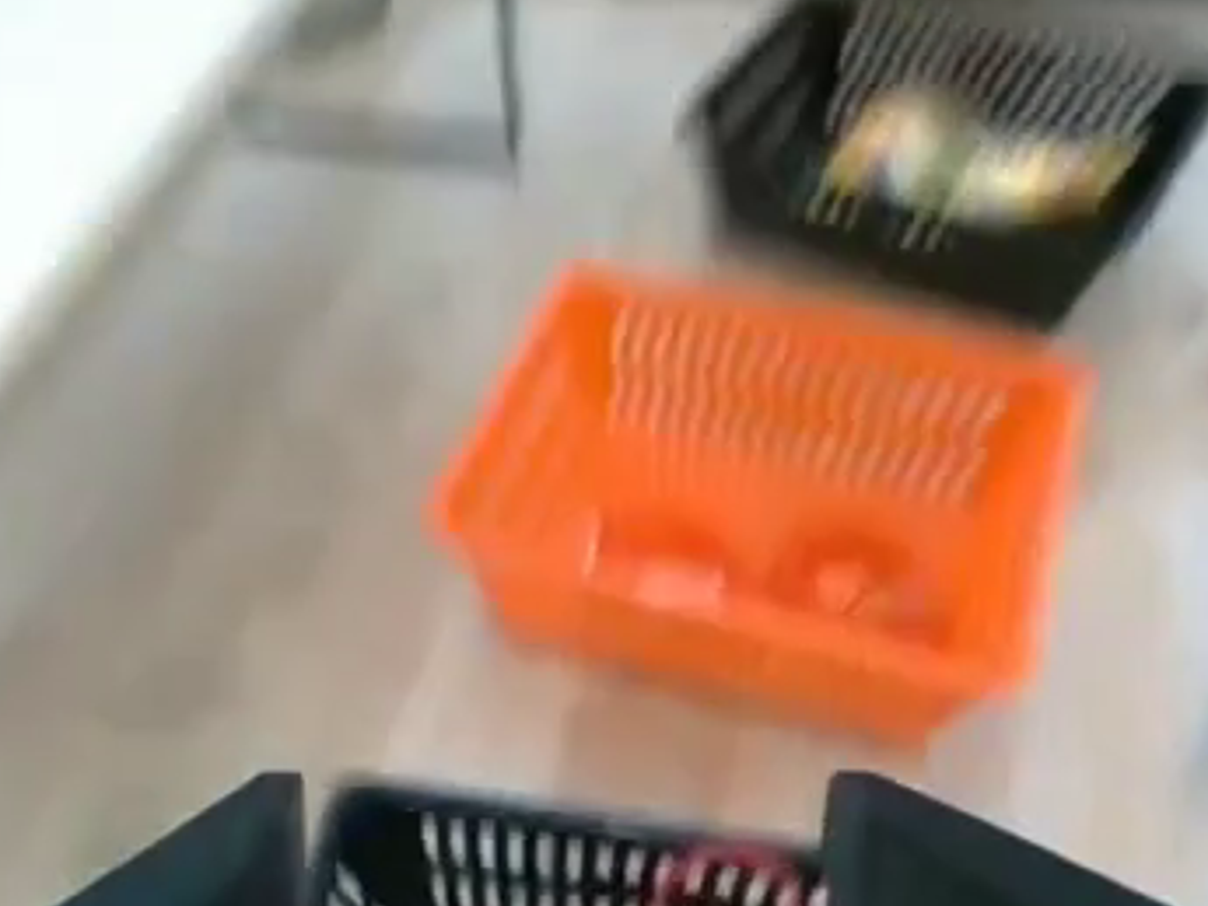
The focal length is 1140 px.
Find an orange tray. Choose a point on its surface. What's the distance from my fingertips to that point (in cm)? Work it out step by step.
Where the fingertips would meet: at (562, 811), depth ≈ 11.0 cm
Orange tray: at (747, 501), depth ≈ 36.6 cm
Forward = object depth - fingertip depth = 36.6 - 11.0 = 25.6 cm
Right of the fingertips ≈ 8.4 cm
Down from the fingertips ≈ -5.5 cm
Distance = √(forward² + right² + down²) = √(25.6² + 8.4² + (-5.5)²) = 27.5 cm
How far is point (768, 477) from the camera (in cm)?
36.8
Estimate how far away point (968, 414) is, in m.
0.332
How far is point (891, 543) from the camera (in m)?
0.352
